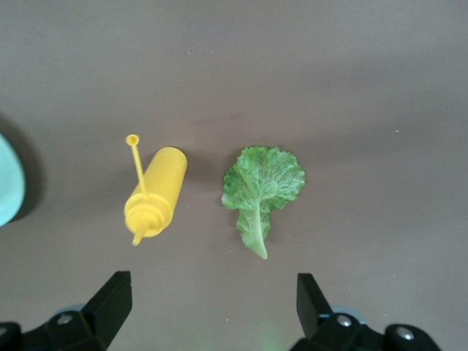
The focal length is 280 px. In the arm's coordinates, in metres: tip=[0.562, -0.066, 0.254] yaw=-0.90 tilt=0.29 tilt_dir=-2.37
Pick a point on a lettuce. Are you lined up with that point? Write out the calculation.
Lettuce: pixel (262, 186)
Going straight down, the gripper lands at: (220, 148)
Offset right in the image ≈ 0.058 m
Offset up in the image ≈ -0.054 m
Image right, in the arm's axes = (cos(yaw), sin(yaw)) = (cos(-0.90), sin(-0.90)) = (0.622, -0.783)
Image up, in the arm's axes = (-sin(yaw), cos(yaw)) = (0.783, 0.622)
Move = offset right * image right + offset up * image up = 0.058 * (0.622, -0.783) + (-0.054) * (0.783, 0.622) = (-0.006, -0.079) m
New position = tip + move = (0.562, -0.066) + (-0.006, -0.079) = (0.556, -0.145) m
Distance to move = sqrt((-0.006)^2 + (-0.079)^2) = 0.079 m
Lined up (within 0.02 m)? 0.079 >= 0.02, so no
